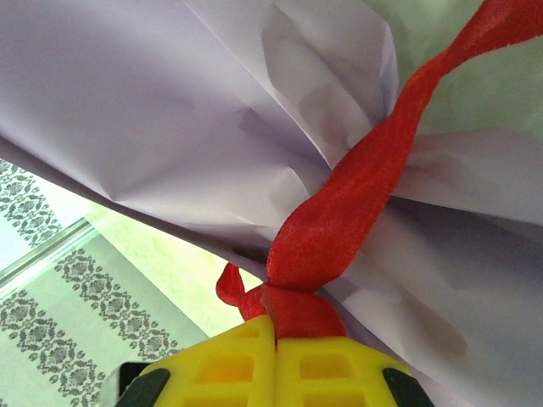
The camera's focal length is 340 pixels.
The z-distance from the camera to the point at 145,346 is 69.8 cm.
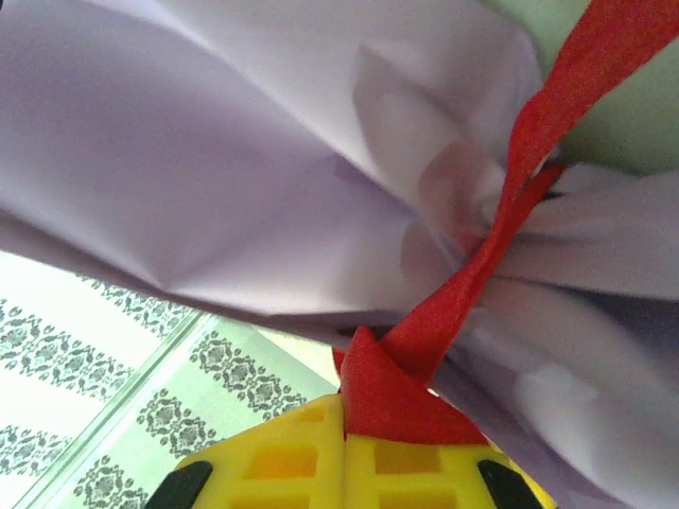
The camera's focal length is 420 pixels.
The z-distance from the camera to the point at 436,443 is 7.0 cm.
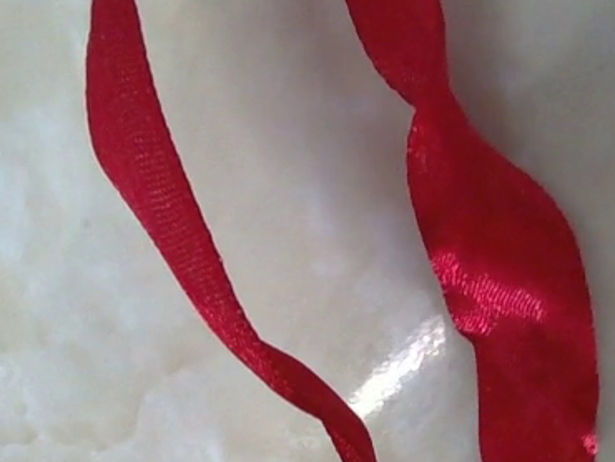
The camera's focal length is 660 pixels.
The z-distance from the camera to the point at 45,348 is 15.1 cm.
